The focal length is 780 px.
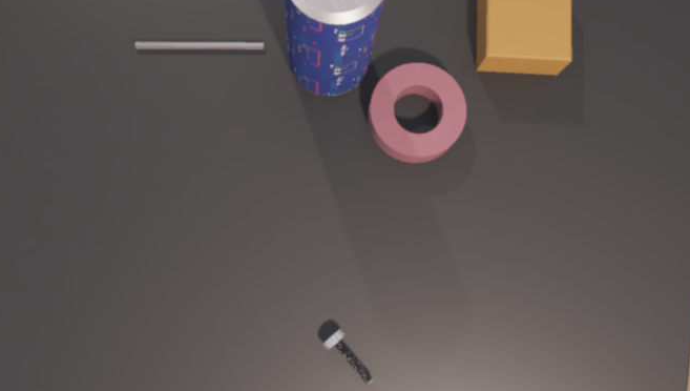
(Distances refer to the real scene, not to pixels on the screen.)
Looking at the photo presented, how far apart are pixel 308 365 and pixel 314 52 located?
0.194m

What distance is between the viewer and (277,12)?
523 mm

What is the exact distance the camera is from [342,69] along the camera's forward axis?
46.1 cm

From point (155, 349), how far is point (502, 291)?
0.731 feet

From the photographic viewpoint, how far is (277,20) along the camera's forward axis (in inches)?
20.55

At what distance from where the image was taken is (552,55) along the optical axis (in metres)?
0.494

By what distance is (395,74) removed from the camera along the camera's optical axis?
0.500 metres

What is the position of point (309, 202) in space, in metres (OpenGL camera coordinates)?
(-0.023, -0.004, -0.504)

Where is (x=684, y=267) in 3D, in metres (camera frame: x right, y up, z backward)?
(0.221, -0.047, -0.510)

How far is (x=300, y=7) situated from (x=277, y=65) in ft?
0.434

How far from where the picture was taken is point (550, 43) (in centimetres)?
49.6

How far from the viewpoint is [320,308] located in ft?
1.620

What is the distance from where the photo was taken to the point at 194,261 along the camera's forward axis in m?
0.494

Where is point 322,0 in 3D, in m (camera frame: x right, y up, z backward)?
(-0.011, 0.096, -0.384)

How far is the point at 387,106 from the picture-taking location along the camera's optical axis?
49.7 centimetres
